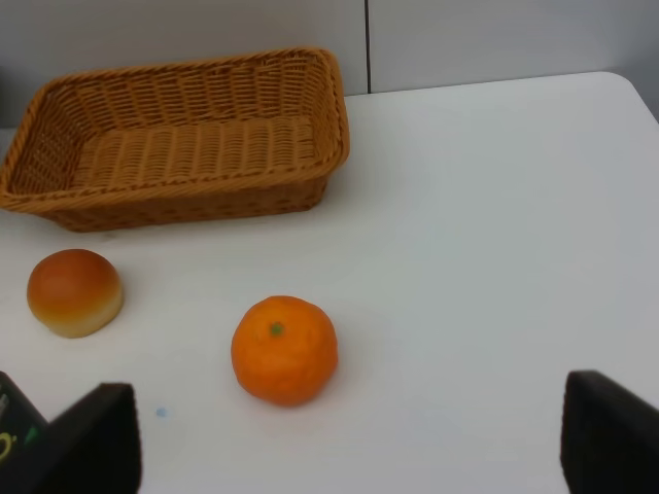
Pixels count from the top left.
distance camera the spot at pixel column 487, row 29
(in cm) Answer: 61.3 centimeters
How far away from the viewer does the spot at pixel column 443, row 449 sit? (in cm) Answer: 39.2 centimeters
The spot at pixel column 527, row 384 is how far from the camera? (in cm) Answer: 41.7 centimeters
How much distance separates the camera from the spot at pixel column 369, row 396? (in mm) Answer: 422 millimeters
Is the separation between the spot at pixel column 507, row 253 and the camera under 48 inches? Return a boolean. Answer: true
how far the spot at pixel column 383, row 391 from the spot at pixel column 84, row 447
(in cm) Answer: 33.5 centimeters
